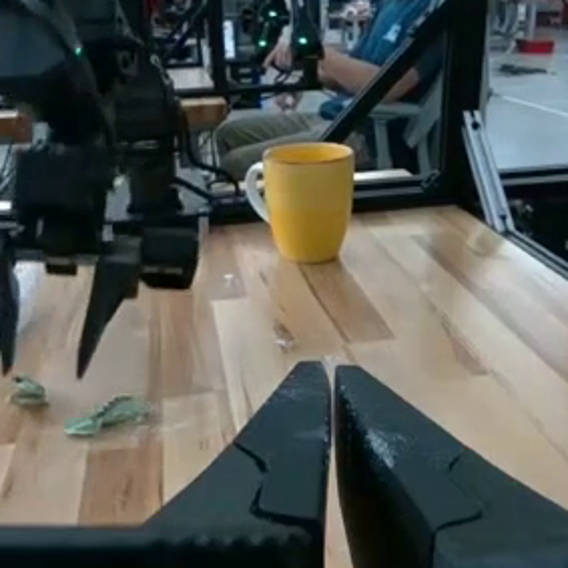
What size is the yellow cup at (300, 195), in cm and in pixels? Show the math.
Actual size ≈ 11.3 cm
Endpoints: (300, 145), (300, 261)
Size in the image = 261 - 145 = 116 px
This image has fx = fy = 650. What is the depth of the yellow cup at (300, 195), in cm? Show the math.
Depth = focal length · actual size / size in the image = 650 · 11.3 / 116 = 63.3 cm
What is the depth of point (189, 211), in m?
0.742
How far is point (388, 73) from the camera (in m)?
0.717
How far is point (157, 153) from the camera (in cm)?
71.9
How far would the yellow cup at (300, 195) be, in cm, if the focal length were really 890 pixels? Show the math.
Depth = focal length · actual size / size in the image = 890 · 11.3 / 116 = 86.7 cm
